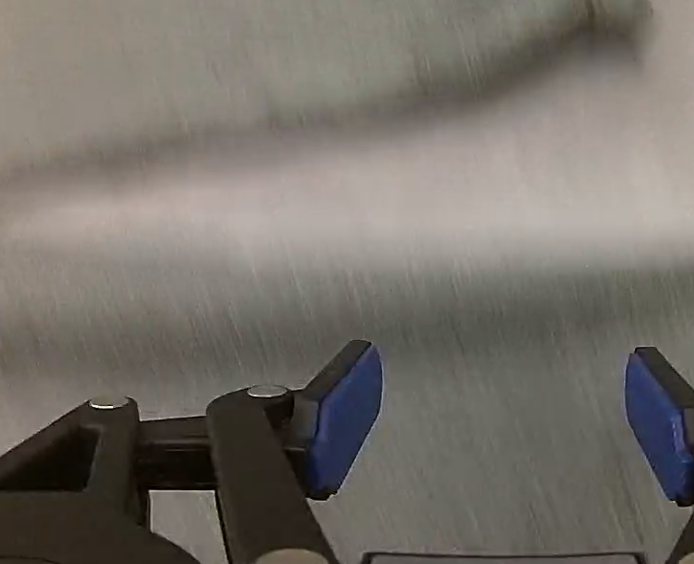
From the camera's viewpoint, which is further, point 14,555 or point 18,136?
point 18,136

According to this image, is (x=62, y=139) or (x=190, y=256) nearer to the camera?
(x=190, y=256)

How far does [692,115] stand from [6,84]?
1.266 ft

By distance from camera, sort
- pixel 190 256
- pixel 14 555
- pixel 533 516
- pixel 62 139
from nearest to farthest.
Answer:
pixel 14 555 → pixel 533 516 → pixel 190 256 → pixel 62 139

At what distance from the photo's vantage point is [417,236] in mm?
272

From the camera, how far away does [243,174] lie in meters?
0.311

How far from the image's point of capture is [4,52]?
423 mm

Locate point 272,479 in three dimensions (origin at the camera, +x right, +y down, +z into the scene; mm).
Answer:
(-9, 22, 79)

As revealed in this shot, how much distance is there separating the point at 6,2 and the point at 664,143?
0.460 metres

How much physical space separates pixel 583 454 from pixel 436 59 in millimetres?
193

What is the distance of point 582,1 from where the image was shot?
0.313 meters

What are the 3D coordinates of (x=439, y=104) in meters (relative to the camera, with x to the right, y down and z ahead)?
(0.039, -0.077, 0.304)

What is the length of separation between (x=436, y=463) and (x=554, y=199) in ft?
0.363

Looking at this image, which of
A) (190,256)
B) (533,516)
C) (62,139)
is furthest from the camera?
(62,139)

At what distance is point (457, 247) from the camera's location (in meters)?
0.264

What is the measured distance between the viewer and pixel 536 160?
0.275 metres

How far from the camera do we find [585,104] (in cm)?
28.4

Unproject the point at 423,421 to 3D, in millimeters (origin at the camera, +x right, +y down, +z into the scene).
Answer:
(24, 46, 233)

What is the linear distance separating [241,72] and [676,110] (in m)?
0.208

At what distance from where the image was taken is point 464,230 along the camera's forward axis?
0.878 feet

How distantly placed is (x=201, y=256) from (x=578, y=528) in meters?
0.178

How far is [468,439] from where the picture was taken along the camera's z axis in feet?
0.737

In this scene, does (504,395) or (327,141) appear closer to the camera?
(504,395)
